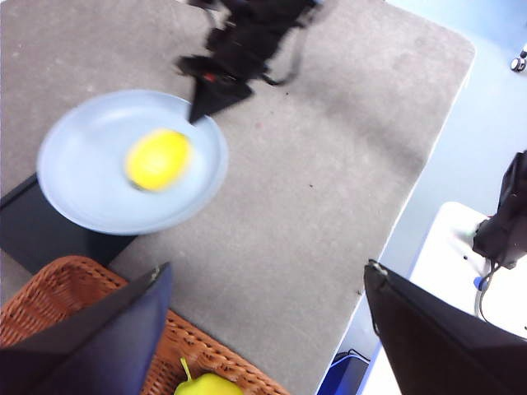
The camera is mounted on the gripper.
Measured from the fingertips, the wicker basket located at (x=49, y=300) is 34.7 cm away.
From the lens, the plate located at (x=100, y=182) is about 49.8 cm away.
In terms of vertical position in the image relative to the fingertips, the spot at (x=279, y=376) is further down.
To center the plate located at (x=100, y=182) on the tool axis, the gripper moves 22.5 cm to the left and 8.3 cm down.
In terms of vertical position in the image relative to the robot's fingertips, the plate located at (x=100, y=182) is further up.
